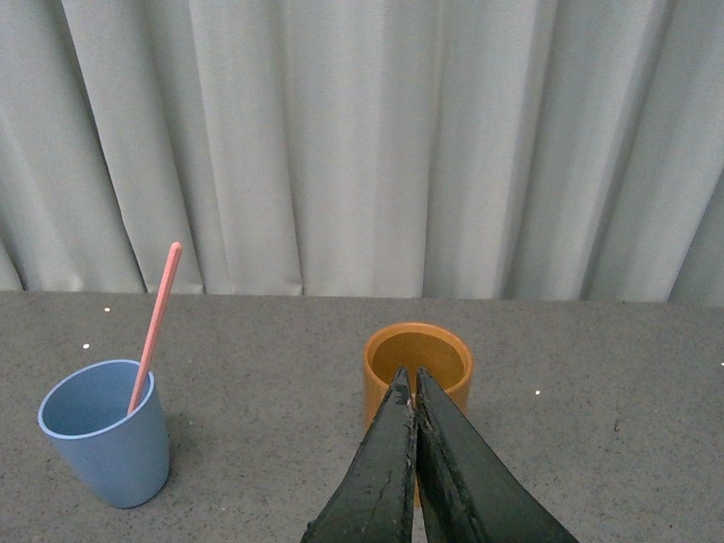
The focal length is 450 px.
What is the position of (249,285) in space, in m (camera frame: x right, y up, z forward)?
(-0.158, -0.012, 0.633)

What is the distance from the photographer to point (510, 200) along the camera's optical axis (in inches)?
22.39

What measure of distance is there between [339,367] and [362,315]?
103mm

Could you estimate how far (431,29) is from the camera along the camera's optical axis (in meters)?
0.478

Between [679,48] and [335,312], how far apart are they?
0.513 m

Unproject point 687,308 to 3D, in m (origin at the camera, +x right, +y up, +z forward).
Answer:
(0.444, -0.043, 0.610)

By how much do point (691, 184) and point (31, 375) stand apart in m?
0.808

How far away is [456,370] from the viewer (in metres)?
0.347

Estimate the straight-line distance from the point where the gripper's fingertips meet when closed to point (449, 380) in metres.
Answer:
0.273

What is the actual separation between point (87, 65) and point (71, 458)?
0.390 metres

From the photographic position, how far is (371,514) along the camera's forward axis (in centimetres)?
6.1

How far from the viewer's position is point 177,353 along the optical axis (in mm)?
532

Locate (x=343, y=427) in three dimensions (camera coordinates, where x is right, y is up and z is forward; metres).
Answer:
(-0.018, -0.146, 0.438)

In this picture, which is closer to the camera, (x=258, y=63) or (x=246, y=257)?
(x=258, y=63)

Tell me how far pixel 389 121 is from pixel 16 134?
43.8cm

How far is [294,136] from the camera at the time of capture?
21.70 inches

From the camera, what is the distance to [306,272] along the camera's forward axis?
0.641 metres

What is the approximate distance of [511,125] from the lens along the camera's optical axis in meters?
0.518

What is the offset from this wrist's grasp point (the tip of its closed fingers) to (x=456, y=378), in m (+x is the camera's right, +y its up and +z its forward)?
(0.065, -0.056, 0.247)

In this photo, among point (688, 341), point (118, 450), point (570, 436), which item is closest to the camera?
point (118, 450)

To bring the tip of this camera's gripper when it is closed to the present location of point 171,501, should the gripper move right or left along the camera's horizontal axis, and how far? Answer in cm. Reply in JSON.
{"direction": "left", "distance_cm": 16.6}

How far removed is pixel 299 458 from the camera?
16.05 inches

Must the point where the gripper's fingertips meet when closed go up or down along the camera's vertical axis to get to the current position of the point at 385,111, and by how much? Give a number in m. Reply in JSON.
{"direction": "up", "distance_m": 0.206}

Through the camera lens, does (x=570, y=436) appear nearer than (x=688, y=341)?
Yes

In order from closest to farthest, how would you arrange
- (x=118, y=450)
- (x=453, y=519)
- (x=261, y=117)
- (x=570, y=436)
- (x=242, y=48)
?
1. (x=453, y=519)
2. (x=118, y=450)
3. (x=570, y=436)
4. (x=242, y=48)
5. (x=261, y=117)

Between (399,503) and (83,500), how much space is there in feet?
1.373

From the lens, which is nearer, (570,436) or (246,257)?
(570,436)
